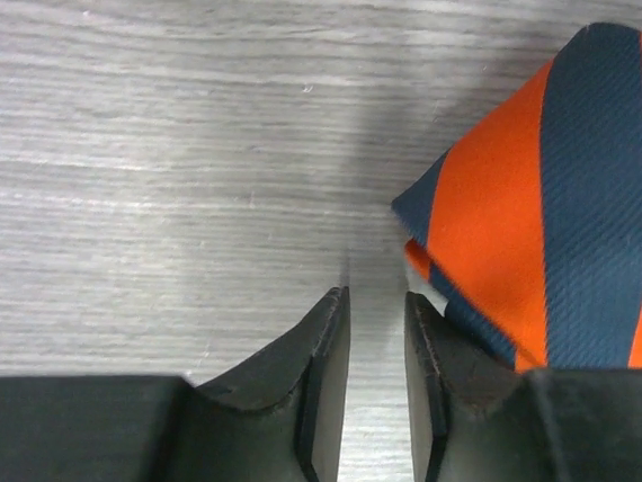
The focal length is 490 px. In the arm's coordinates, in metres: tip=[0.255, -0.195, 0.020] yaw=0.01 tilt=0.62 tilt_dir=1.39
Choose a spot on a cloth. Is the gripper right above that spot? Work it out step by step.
Cloth: pixel (609, 221)
Where the gripper would land: (372, 297)
Error right in the image ≈ 0.039 m
Error up in the image ≈ 0.037 m
Image right, in the arm's axes = (cos(yaw), sin(yaw)) = (cos(0.01), sin(0.01)) = (1.000, 0.010)
Image up, in the arm's axes = (-sin(yaw), cos(yaw)) = (-0.010, 1.000)
Move = error right * image right + error up * image up = 0.039 * (1.000, 0.010) + 0.037 * (-0.010, 1.000) = (0.039, 0.037) m
New position = tip + move = (0.255, -0.195) + (0.039, 0.037) = (0.294, -0.158) m
Distance to move = sqrt(0.039^2 + 0.037^2) = 0.054 m
Lined up (within 0.02 m)? 0.054 >= 0.02, so no
